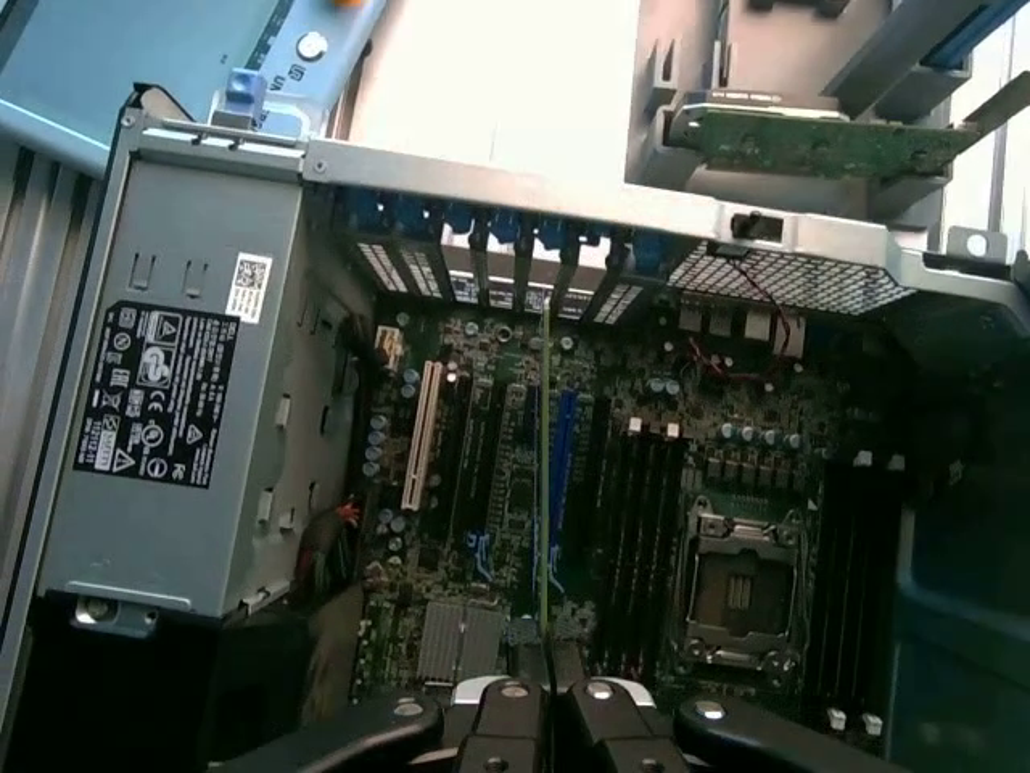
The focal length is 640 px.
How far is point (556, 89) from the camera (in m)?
0.421
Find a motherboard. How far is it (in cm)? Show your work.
Location: (699, 419)
Edges: (360, 499), (821, 506)
Size in the image = √((821 − 360)² + (506 − 499)²) = 461 px
True size ≈ 27.1 cm
Depth = focal length × true size / size in the image = 640 × 27.1 / 461 = 37.6 cm
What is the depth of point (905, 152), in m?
0.355
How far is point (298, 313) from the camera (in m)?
0.260
